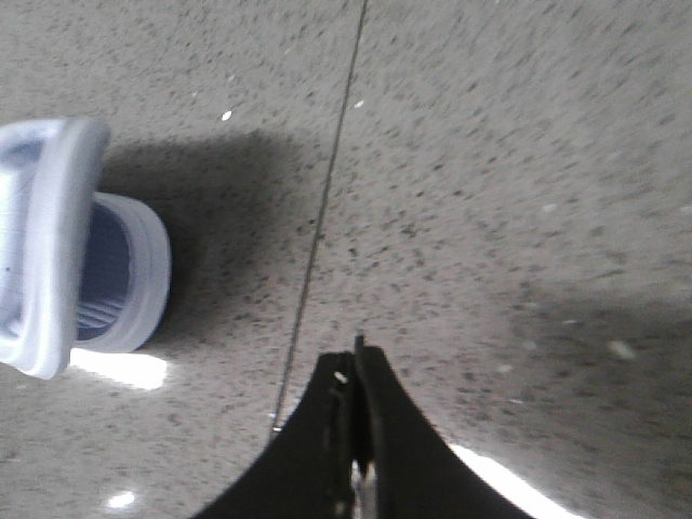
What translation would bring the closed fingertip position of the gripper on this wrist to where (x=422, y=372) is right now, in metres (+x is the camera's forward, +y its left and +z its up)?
(0.086, -0.027, -0.016)

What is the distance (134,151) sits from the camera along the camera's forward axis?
0.994 ft

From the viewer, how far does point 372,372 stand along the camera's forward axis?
0.100 m

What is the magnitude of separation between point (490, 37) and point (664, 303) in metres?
0.120

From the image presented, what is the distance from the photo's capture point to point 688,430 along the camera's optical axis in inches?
6.43

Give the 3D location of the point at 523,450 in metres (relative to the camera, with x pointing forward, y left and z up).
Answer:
(0.184, -0.062, -0.069)

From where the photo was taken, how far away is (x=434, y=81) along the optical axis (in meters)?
0.224

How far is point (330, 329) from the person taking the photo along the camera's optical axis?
0.223 meters

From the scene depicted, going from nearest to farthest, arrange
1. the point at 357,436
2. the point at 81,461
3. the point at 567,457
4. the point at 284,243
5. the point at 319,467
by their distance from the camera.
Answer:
the point at 319,467
the point at 357,436
the point at 567,457
the point at 284,243
the point at 81,461

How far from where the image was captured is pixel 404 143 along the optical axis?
8.86 inches

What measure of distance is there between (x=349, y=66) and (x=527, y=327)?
140mm

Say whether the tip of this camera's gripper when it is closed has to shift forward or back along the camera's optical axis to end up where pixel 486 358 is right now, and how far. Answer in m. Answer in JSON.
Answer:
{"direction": "forward", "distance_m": 0.077}

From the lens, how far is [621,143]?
0.187 m

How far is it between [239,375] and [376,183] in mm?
106

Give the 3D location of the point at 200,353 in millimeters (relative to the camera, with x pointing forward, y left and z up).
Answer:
(254, 68, -50)

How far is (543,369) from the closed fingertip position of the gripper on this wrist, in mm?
96

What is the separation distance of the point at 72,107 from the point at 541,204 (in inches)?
11.50

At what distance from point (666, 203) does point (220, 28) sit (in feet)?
0.761

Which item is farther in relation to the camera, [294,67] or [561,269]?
[294,67]

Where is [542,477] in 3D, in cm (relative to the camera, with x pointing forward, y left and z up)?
(18.0, -6.7, -7.7)

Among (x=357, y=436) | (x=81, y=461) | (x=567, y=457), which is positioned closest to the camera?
(x=357, y=436)

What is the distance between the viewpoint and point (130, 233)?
25.1cm

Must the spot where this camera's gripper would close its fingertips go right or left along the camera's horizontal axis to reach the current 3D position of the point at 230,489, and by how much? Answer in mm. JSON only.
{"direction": "left", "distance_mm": 17}

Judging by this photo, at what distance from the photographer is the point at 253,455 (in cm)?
23.1

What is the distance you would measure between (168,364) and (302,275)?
0.086 meters

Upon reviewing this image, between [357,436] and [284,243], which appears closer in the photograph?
[357,436]

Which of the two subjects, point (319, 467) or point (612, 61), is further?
point (612, 61)
